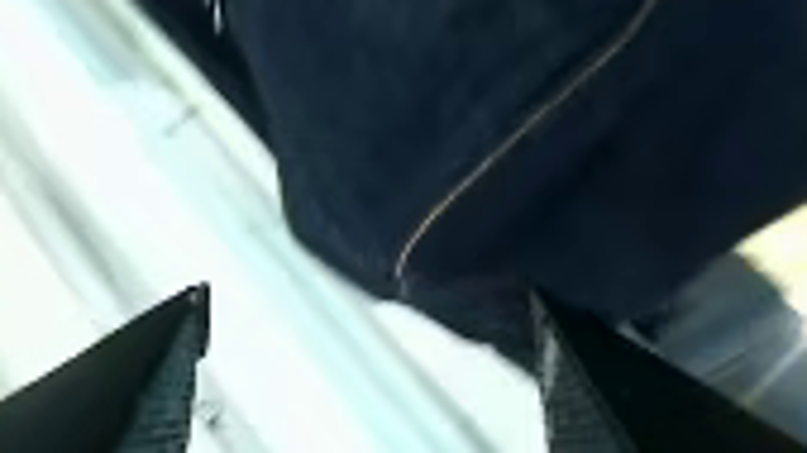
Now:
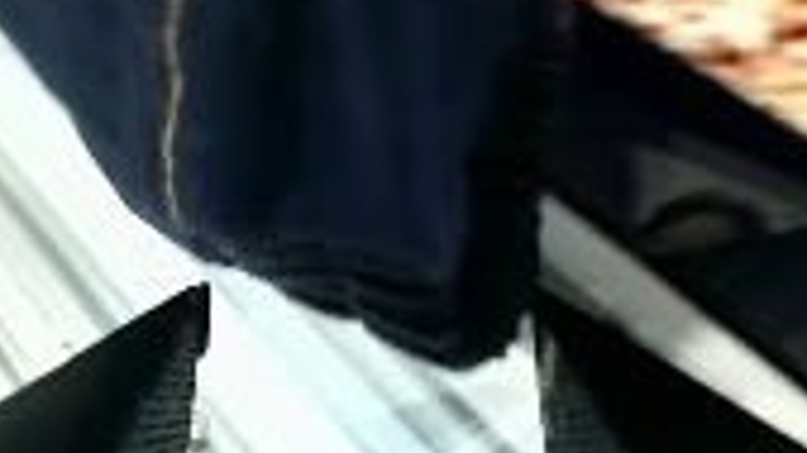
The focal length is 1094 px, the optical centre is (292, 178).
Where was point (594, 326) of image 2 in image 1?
on the gripper
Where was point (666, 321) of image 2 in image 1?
hidden
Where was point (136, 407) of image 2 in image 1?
on the gripper
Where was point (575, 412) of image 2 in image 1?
on the gripper
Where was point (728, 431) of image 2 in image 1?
on the gripper
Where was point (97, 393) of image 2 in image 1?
on the gripper
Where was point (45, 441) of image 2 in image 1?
on the gripper
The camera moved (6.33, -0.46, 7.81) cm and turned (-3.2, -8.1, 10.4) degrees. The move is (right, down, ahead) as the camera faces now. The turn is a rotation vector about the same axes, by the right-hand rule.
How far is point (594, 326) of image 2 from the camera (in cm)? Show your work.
Match in image 1: it moves with the camera, so can't triangulate
Depth by eye ~ 15.9 cm
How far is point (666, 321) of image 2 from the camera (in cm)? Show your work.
Match in image 1: hidden, so can't triangulate
Depth by eye ~ 15.5 cm
